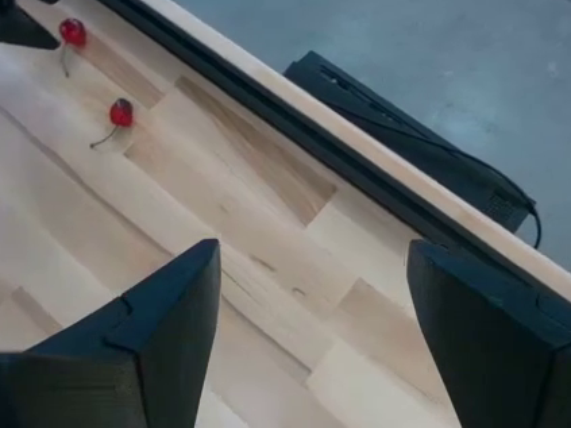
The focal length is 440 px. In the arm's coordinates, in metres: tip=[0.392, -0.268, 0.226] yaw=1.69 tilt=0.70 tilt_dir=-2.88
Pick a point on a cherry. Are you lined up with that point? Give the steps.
Cherry: at (122, 108)
Spot straight below the gripper: (336, 307)
Error right in the image ≈ -0.174 m
Error up in the image ≈ 0.161 m
Image right, in the arm's axes = (cos(yaw), sin(yaw)) = (cos(1.69), sin(1.69)) = (-0.119, 0.993)
Image up, in the arm's axes = (-sin(yaw), cos(yaw)) = (-0.993, -0.119)
Move = error right × image right + error up × image up = -0.174 × (-0.119, 0.993) + 0.161 × (-0.993, -0.119) = (-0.139, -0.192) m
New position = tip + move = (0.392, -0.268) + (-0.139, -0.192) = (0.253, -0.460) m
Distance to move = √((-0.139)² + (-0.192)²) = 0.237 m
Lined up (within 0.02 m)? 0.237 ≥ 0.02, so no
